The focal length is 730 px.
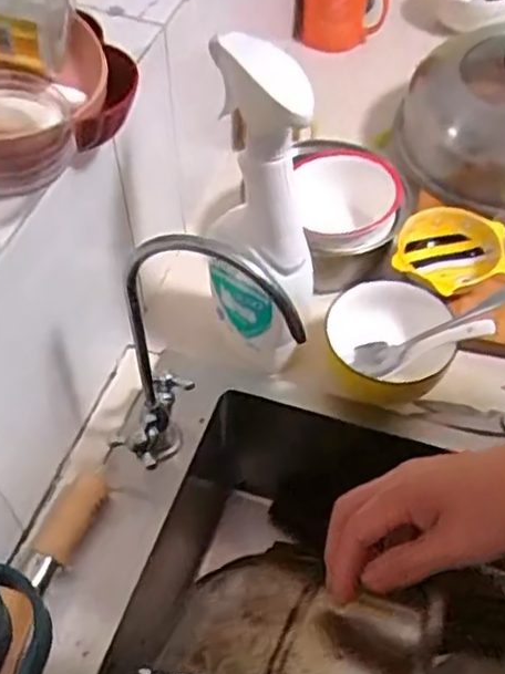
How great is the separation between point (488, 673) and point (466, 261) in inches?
16.11

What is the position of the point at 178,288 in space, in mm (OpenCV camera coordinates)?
(-76, -48, 762)

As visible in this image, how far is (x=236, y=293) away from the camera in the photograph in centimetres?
63.8

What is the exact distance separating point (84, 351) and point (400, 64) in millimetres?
706

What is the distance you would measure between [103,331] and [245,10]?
440mm

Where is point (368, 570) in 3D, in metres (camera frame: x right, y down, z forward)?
(0.066, 0.133, 0.400)

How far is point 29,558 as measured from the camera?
540 mm

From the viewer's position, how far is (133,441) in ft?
1.917

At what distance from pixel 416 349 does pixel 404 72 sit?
0.625 meters

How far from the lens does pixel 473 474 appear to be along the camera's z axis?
15.29 inches

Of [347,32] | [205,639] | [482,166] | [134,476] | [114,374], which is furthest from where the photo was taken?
[347,32]

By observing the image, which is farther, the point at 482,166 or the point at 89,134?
the point at 482,166

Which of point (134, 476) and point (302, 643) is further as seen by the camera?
point (134, 476)

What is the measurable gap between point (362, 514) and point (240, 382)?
297 mm

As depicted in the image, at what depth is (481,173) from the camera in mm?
839

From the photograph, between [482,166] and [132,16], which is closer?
[132,16]

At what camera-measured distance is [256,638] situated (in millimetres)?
401

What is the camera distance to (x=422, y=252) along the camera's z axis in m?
0.748

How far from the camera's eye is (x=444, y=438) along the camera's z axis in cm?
65.1

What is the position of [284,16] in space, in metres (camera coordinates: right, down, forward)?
(0.043, -0.422, 1.025)

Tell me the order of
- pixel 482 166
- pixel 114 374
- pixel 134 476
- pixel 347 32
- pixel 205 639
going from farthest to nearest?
1. pixel 347 32
2. pixel 482 166
3. pixel 114 374
4. pixel 134 476
5. pixel 205 639

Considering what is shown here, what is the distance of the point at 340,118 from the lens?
1094 mm

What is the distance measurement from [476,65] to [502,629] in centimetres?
64.2
